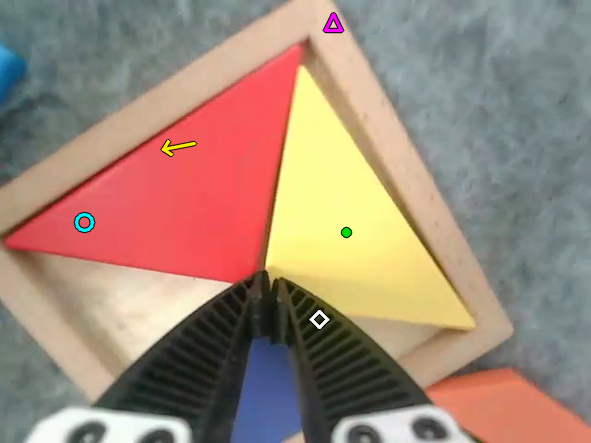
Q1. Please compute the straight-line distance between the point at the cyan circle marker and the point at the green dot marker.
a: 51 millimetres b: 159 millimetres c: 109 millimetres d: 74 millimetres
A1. d

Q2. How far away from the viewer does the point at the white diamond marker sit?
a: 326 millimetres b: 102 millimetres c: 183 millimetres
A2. b

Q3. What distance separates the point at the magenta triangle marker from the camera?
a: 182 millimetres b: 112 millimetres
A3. b

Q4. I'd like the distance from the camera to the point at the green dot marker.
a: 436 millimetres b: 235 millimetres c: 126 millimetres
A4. c

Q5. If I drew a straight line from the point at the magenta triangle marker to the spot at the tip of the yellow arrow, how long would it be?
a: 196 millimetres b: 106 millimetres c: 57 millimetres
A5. c

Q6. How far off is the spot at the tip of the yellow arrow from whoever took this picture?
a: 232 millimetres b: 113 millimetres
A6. b

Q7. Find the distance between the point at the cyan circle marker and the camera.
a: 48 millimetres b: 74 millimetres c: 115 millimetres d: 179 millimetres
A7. c

